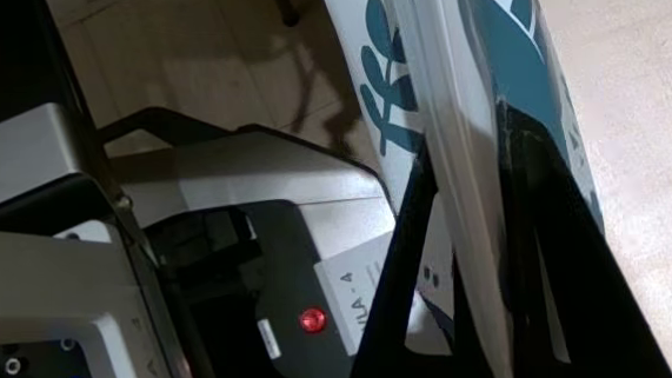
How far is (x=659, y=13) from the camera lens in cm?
28.2

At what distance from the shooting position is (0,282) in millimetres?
361

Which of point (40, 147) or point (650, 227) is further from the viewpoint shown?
point (40, 147)

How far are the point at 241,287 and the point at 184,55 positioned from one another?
45.7cm

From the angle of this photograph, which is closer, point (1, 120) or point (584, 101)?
point (584, 101)

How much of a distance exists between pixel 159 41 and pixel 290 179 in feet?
1.515

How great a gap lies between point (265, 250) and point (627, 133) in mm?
597

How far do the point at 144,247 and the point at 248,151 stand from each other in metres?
0.315

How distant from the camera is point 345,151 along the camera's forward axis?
1.088 meters

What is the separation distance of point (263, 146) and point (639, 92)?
0.601 meters

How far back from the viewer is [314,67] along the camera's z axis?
43.82 inches

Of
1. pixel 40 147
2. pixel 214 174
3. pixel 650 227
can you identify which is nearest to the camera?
pixel 650 227

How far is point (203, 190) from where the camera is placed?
0.853 m

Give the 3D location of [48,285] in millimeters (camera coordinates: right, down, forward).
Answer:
(-144, 48, 405)

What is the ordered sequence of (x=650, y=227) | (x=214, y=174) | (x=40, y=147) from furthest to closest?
(x=214, y=174), (x=40, y=147), (x=650, y=227)

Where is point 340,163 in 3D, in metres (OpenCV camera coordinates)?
(0.007, -0.030, 0.823)

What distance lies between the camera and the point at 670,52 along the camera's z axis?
0.279 metres

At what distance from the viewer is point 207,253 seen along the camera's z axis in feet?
2.895

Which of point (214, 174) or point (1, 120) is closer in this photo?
point (1, 120)

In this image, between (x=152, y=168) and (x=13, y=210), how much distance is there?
35.6cm

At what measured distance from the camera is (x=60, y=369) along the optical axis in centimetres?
51.8

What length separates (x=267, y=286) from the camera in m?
0.834

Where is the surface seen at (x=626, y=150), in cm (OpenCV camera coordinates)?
(11.0, -1.5, 27.8)
